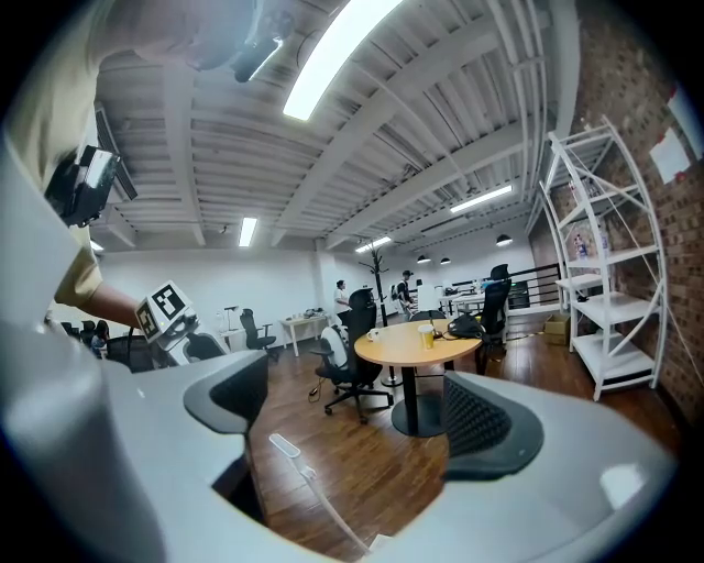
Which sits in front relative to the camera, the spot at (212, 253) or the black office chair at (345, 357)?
The black office chair at (345, 357)

